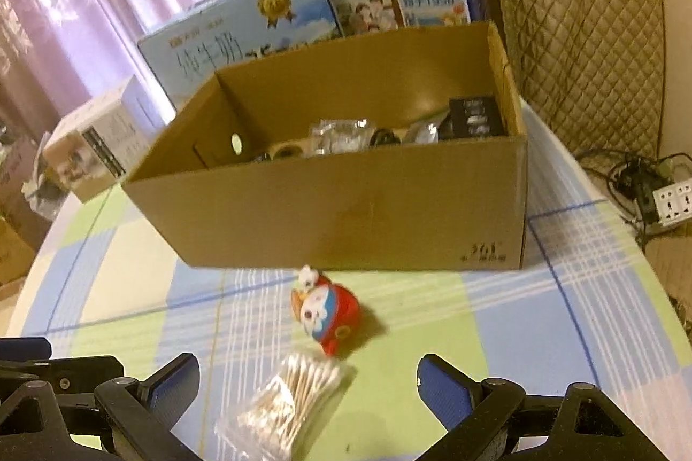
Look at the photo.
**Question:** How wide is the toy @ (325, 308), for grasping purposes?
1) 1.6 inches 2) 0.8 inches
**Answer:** 1

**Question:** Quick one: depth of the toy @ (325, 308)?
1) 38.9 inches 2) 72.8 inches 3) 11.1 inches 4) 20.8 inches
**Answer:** 3

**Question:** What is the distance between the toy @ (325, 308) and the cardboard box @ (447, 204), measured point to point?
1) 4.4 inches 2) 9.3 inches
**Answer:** 1

